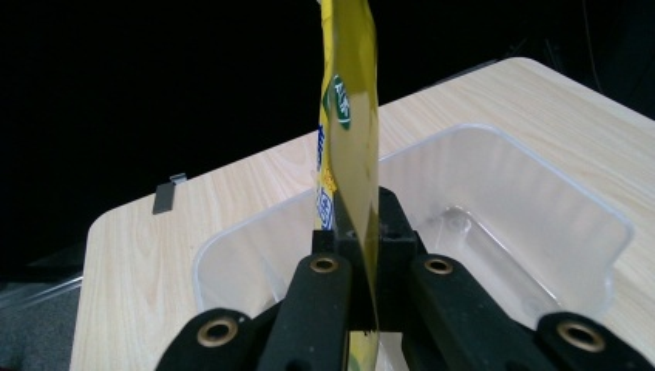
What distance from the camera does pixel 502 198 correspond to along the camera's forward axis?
0.27m

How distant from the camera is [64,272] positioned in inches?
42.35

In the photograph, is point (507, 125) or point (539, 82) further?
point (539, 82)

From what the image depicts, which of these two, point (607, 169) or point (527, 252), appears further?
point (607, 169)

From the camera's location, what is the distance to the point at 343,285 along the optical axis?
0.06 meters

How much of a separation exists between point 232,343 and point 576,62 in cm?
143.5

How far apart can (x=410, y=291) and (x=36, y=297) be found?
4.708 feet

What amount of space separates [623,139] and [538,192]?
20.0 cm

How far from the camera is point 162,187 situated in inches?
15.52

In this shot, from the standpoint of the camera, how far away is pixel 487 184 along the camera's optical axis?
0.899 ft

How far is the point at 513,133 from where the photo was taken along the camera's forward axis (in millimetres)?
371

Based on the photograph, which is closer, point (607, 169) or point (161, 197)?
point (607, 169)

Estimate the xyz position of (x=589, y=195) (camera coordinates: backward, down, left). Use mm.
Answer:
(-199, 6, -156)

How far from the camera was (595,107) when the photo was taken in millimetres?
381

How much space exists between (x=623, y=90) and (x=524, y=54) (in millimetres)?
323

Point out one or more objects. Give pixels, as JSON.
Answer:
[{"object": "clear plastic bin", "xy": [539, 192]}, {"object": "yellow spouted pouch", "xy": [349, 132]}]

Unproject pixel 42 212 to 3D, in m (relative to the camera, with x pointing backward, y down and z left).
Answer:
(-0.860, 0.069, 0.735)

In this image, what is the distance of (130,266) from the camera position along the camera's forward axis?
0.33 m
